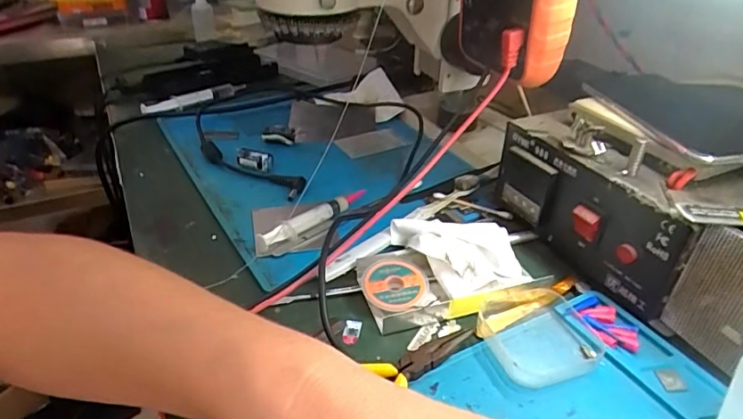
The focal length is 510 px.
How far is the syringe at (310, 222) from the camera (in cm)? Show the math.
Edges: (255, 249), (365, 192)
Physical span ~ 10.2 cm
Span in pixels = sqrt((365 - 255)**2 + (249 - 192)**2) = 124 px
Depth = focal length * physical span / span in pixels = 510 * 10.2 / 124 = 42.0 cm
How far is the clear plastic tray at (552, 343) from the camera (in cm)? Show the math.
Edges: (505, 373), (586, 328)
Physical span ~ 5.9 cm
Span in pixels = sqrt((586 - 505)**2 + (373 - 328)**2) = 93 px
Depth = focal length * physical span / span in pixels = 510 * 5.9 / 93 = 32.4 cm
